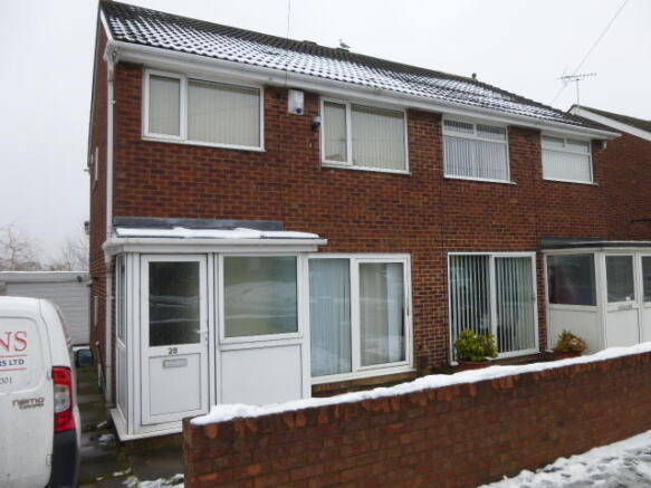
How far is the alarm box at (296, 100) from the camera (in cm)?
764.4
